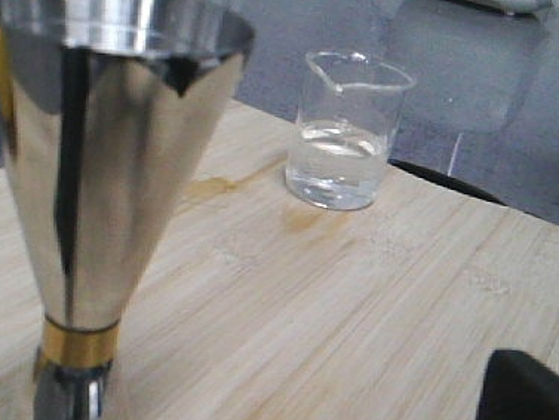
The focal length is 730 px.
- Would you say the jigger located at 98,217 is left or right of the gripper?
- Left
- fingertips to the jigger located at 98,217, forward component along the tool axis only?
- 0.011 m
